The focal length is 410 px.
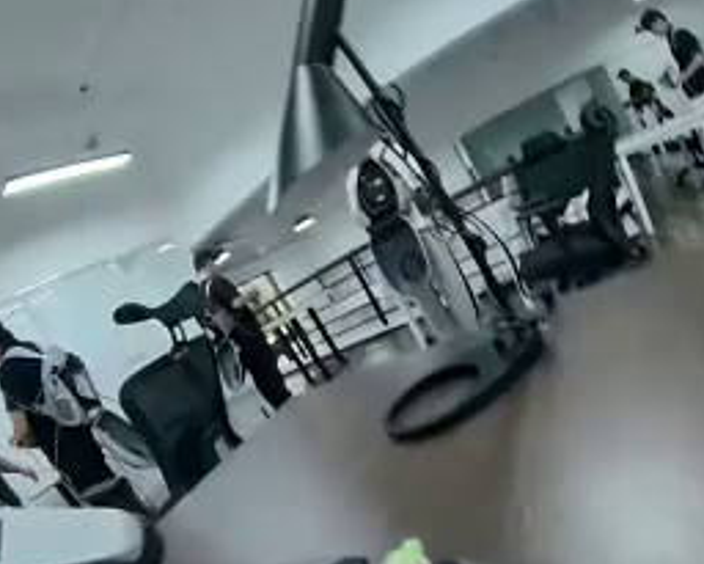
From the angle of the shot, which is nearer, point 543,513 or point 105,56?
point 543,513

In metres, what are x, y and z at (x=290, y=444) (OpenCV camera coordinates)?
(-0.100, 0.246, 0.607)

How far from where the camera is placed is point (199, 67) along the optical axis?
4012 millimetres

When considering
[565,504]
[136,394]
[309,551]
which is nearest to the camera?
[565,504]

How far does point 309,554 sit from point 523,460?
19.6 cm

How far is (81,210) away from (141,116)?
1.23m

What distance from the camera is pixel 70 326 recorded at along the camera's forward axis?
12.984 feet

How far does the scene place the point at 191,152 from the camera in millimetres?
4669

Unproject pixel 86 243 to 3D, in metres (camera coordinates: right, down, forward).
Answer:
(-2.931, -0.507, 4.370)

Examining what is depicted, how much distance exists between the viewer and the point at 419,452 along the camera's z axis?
0.37m

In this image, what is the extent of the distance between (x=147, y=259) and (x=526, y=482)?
525.7cm

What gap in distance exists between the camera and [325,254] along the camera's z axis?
4.96 metres

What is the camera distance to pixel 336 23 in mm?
440

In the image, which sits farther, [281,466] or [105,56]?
[105,56]

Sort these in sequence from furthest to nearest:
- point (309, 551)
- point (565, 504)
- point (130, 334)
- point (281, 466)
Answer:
point (130, 334), point (281, 466), point (309, 551), point (565, 504)

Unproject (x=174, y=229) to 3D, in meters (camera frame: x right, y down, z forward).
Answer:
(-2.249, -0.703, 5.261)

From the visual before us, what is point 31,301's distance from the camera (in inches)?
149.41

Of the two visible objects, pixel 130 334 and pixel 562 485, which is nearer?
pixel 562 485

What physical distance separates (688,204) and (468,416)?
147.26 inches

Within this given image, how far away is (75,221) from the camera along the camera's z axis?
4380 millimetres

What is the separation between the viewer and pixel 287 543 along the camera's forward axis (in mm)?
339

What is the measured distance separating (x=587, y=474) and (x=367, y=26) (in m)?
4.11

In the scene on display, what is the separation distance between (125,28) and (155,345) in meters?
3.07
